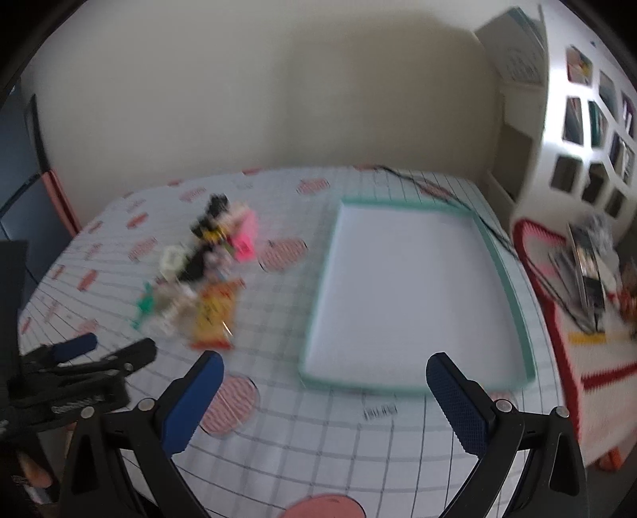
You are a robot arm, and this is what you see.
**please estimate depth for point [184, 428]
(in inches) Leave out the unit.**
2.4

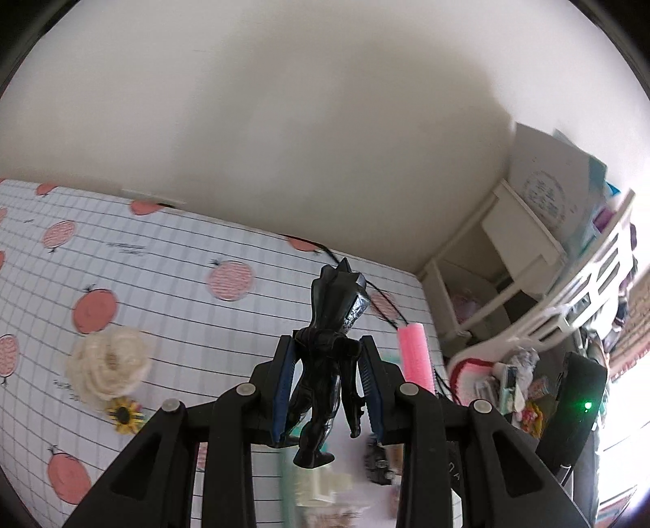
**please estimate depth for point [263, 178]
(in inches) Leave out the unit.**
16.2

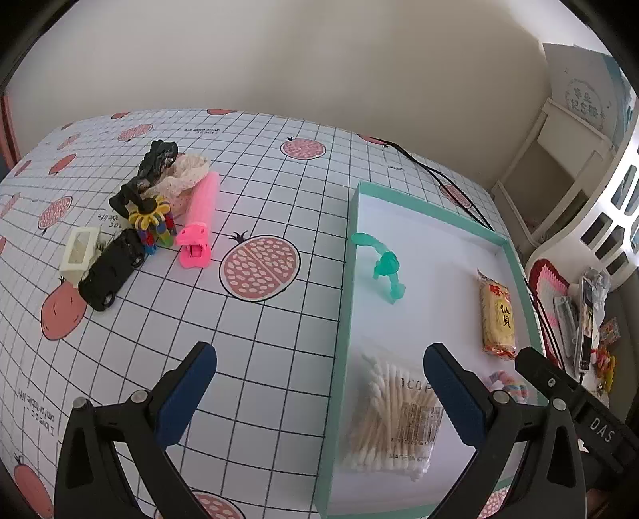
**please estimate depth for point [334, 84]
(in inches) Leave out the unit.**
14.7

